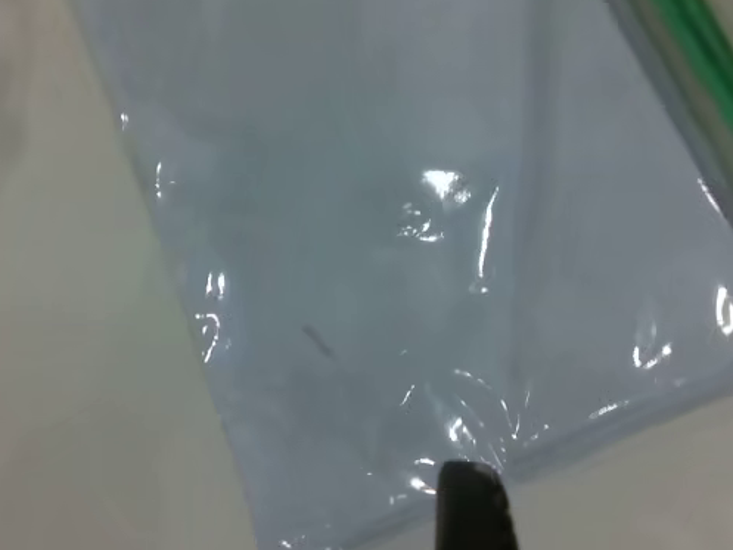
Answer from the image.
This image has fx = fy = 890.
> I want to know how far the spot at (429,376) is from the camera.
30.4 cm
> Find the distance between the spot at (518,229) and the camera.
28.6 cm
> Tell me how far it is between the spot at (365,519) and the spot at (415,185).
12.0 cm
